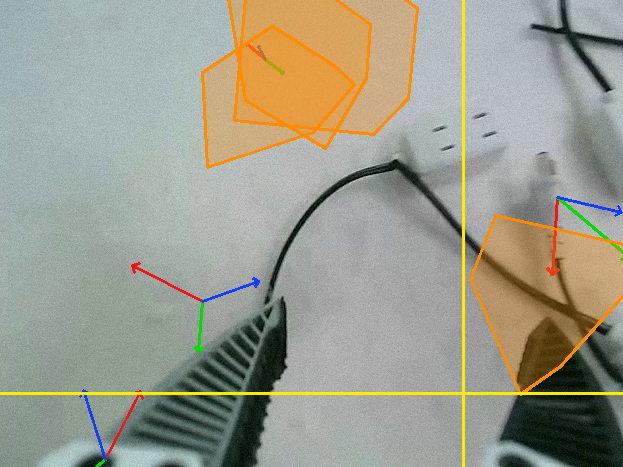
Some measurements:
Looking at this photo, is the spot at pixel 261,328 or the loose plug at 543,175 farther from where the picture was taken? The loose plug at 543,175.
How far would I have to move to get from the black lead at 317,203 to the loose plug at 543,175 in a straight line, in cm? 11.4 cm.
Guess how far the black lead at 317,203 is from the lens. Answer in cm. 23.8 cm.
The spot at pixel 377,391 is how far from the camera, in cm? 20.4 cm.
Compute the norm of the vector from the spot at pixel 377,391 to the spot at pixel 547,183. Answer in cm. 12.8 cm.
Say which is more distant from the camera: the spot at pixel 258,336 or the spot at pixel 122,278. The spot at pixel 122,278.
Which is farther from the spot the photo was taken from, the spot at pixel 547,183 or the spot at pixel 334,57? The spot at pixel 334,57.
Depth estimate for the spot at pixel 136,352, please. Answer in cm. 21.9 cm.
